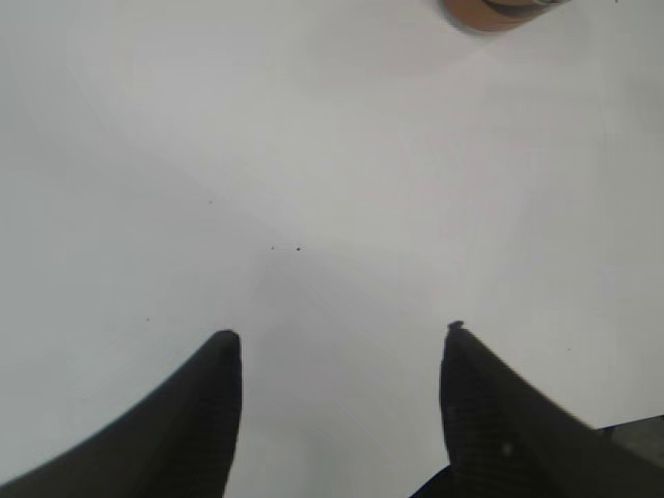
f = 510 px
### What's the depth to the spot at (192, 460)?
I'd estimate 0.084 m.

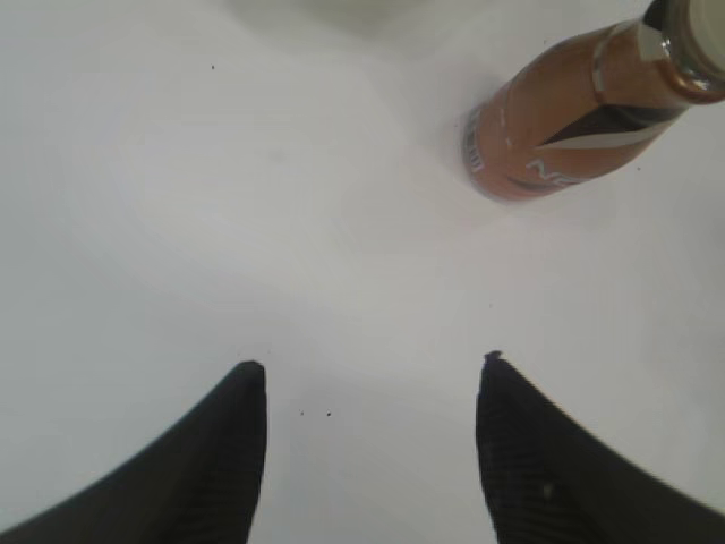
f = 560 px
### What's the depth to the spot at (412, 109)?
I'd estimate 0.288 m.

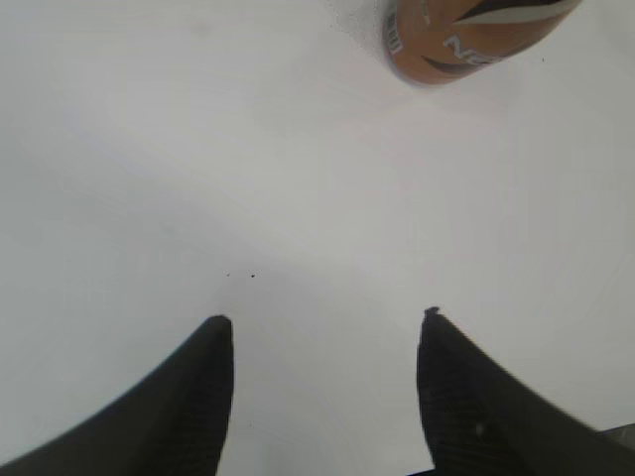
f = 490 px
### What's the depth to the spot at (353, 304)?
I'd estimate 0.275 m.

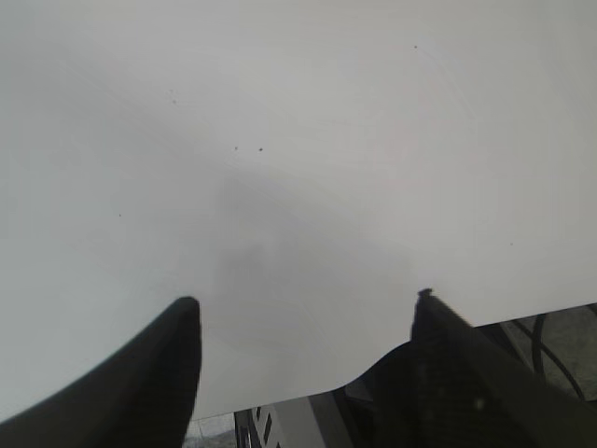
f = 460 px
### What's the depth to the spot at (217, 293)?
I'd estimate 0.259 m.

